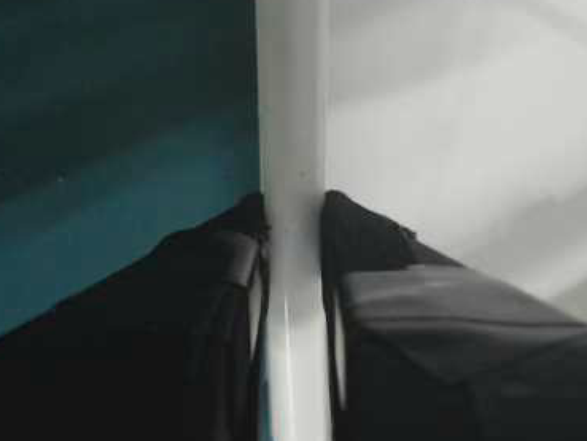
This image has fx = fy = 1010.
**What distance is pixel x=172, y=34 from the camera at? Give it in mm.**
~155 mm.

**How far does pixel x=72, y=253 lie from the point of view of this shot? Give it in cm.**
~16.1 cm.

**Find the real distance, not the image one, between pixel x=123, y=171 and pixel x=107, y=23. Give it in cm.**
~2.5 cm.

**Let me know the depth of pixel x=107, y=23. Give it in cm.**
~14.8 cm.

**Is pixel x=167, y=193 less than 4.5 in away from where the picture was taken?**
No.

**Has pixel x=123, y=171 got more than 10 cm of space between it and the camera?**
Yes.

